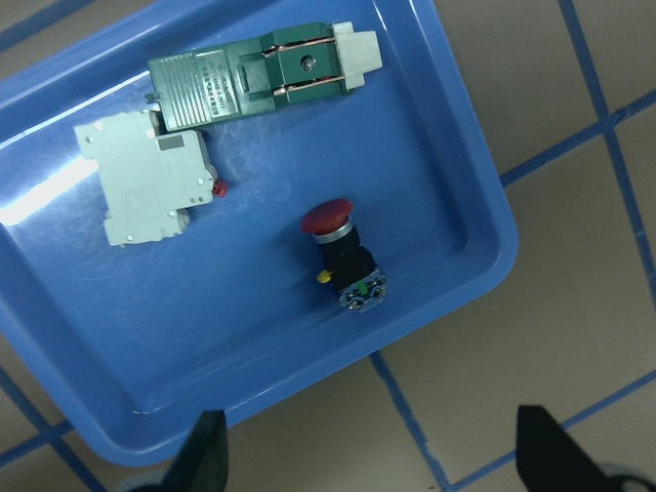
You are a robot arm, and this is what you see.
How far from the camera would you say the spot at pixel (304, 62) is? In inches, please. Round it. Number only.

10

i need the depth for the spot at pixel (133, 361)
In inches, please. Round it. Number only.

13

Estimate depth: the spot at pixel (426, 429). In inches, please. Round it. Number only.

16

What depth would a depth sensor at the camera report for the spot at pixel (233, 382)? In inches, please. Round it. Number only.

13

Distance of the spot at pixel (259, 104) from the lens? In inches, please. Round it. Number only.

10

Tell me how much more distant the spot at pixel (596, 76) is than the spot at pixel (163, 208). In inches, please. Round it. Number only.

3

what's the real distance the spot at pixel (163, 208) to the spot at pixel (304, 62)
In inches, please. Round it. Number only.

4

How far apart, point to point, are the spot at pixel (426, 429) and the spot at pixel (133, 361)? In inches, please. Round it. Number only.

10

